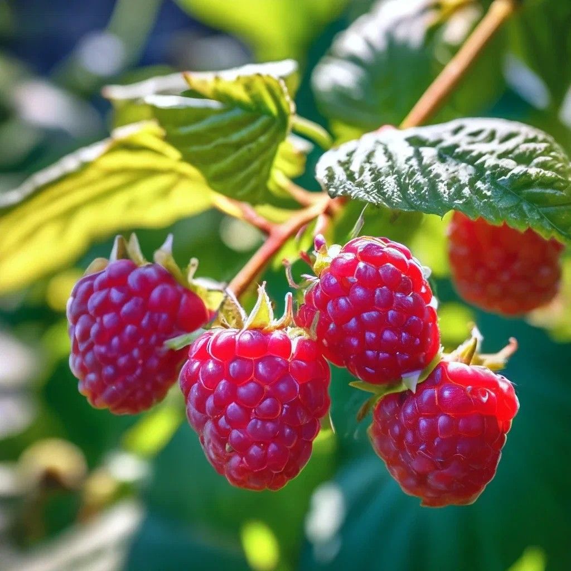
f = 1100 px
1. Estimate the distance between the camera and the ripe red raspberry seen at x=255, y=403. Measure in cm.
14.2
2. Estimate the distance between the camera and the raspberry cluster seen at x=290, y=362. Measure in cm.
14.4
3. Estimate the distance between the camera and the spot at pixel x=516, y=277. Measure in cm.
18.5
4. Estimate the distance between the camera and the spot at pixel x=467, y=360. Measure in cm.
15.1
5. Estimate the distance between the camera and the spot at pixel x=231, y=170. Measure in cm.
17.6
6. Estimate the distance between the camera and the spot at pixel x=420, y=155. Measure in cm.
14.9
